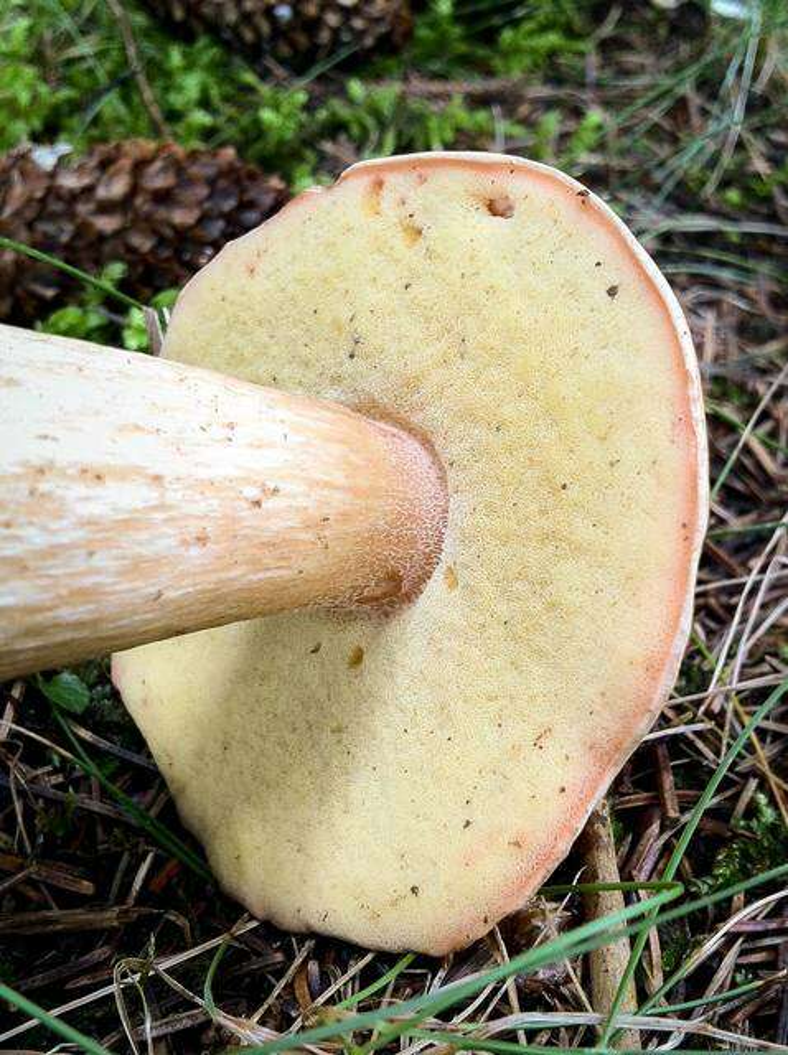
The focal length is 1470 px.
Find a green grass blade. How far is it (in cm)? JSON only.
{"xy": [134, 808], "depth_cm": 22.9}
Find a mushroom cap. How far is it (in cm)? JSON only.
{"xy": [516, 582], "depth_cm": 20.2}
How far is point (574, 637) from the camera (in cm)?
19.6
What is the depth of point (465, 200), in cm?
20.5
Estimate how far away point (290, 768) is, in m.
0.222
